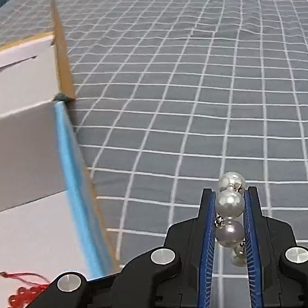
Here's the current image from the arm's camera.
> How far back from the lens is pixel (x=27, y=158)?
29.3 centimetres
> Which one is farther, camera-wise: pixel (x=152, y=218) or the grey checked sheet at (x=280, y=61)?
the grey checked sheet at (x=280, y=61)
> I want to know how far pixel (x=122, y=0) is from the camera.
78.0 centimetres
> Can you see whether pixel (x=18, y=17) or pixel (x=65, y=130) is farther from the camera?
pixel (x=18, y=17)
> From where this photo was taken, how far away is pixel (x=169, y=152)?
36.6 centimetres
